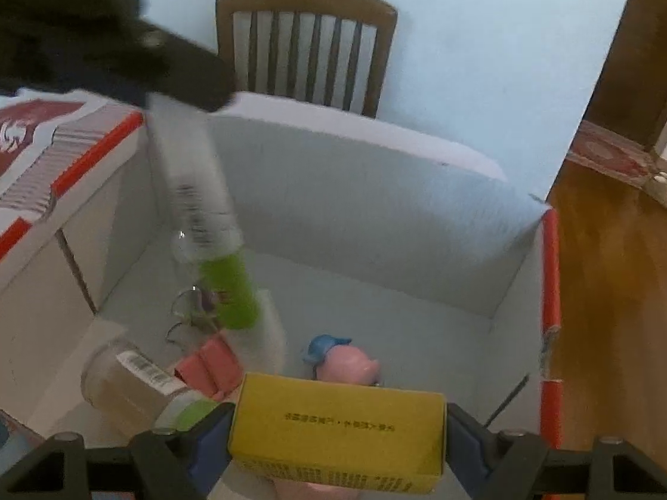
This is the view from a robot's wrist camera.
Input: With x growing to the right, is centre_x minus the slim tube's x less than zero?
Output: No
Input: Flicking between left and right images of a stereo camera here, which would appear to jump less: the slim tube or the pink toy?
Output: The pink toy
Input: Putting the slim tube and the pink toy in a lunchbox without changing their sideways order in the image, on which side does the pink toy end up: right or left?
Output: Right
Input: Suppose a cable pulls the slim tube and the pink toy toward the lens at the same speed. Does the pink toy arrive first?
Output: No
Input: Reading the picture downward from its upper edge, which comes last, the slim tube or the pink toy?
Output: The pink toy
